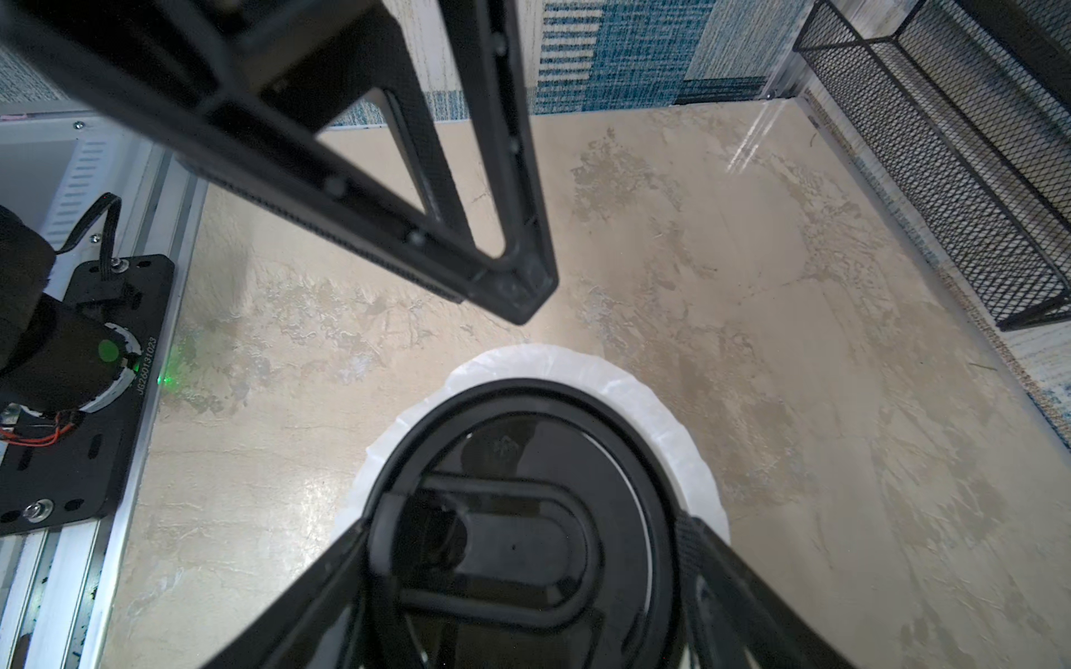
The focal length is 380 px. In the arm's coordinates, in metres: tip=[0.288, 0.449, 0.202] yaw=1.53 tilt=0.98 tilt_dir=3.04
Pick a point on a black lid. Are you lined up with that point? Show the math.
Black lid: at (522, 451)
Where the gripper would land if lowered straight down: (532, 545)
Offset right in the image: about -0.003 m
Offset up in the image: about 0.022 m
Image right, in the arm's axes = (cos(yaw), sin(yaw)) = (cos(1.53), sin(1.53)) = (0.041, 0.999)
Image up, in the arm's axes = (-sin(yaw), cos(yaw)) = (-0.999, 0.041)
Move = offset right * image right + offset up * image up = -0.003 * (0.041, 0.999) + 0.022 * (-0.999, 0.041) = (-0.022, -0.002) m
Goal = tip + move = (0.288, 0.449) + (-0.022, -0.002) = (0.266, 0.447) m
Length of the move = sqrt((-0.022)^2 + (-0.002)^2) = 0.022 m
Lined up (within 0.02 m)? 0.022 >= 0.02, so no
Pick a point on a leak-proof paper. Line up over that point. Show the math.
Leak-proof paper: at (538, 361)
Where the gripper would land if lowered straight down: (532, 545)
Offset right in the image: about 0.003 m
Offset up in the image: about 0.053 m
Image right, in the arm's axes = (cos(yaw), sin(yaw)) = (cos(1.53), sin(1.53)) = (0.041, 0.999)
Image up, in the arm's axes = (-sin(yaw), cos(yaw)) = (-0.999, 0.041)
Move = offset right * image right + offset up * image up = 0.003 * (0.041, 0.999) + 0.053 * (-0.999, 0.041) = (-0.053, 0.005) m
Goal = tip + move = (0.288, 0.449) + (-0.053, 0.005) = (0.235, 0.454) m
Length of the move = sqrt((-0.053)^2 + 0.005^2) = 0.053 m
Lined up before the move (within 0.02 m)? 0.053 >= 0.02, so no
